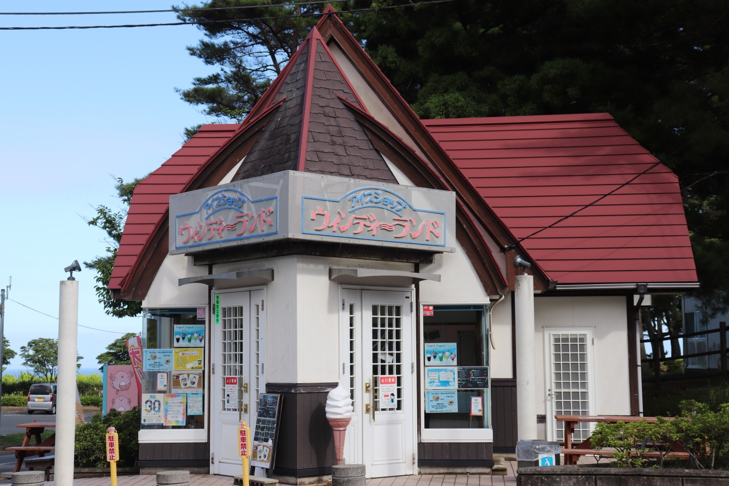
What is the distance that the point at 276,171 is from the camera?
416 inches

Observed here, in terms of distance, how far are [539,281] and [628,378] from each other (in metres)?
2.52

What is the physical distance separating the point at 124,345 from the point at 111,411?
34.1 meters

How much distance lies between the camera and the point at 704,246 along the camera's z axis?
16484mm

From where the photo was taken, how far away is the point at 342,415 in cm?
948

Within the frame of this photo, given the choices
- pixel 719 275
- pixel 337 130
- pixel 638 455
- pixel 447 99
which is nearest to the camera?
pixel 638 455

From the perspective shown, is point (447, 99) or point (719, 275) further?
point (447, 99)

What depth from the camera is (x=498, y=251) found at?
1223cm

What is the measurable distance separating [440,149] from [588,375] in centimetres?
485

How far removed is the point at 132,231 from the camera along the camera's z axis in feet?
43.7

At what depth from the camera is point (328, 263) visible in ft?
33.7

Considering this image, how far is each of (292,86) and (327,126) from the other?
3.79 feet

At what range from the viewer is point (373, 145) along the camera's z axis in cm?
1133

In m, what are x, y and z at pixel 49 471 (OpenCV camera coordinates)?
(-5.20, 3.77, 11.57)

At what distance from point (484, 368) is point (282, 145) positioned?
15.7 ft

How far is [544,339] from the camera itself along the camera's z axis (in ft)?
41.9

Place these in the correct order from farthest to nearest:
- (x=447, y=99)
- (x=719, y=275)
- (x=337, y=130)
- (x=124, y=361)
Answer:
(x=124, y=361) → (x=447, y=99) → (x=719, y=275) → (x=337, y=130)

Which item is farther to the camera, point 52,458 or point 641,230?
point 641,230

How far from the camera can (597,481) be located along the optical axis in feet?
27.3

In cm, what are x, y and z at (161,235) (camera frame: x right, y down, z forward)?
(-341, -13, 1177)

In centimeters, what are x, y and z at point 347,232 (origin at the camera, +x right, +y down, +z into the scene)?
(-25, -15, 1003)

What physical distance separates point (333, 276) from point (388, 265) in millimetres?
1078

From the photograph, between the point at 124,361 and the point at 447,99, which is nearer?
the point at 447,99
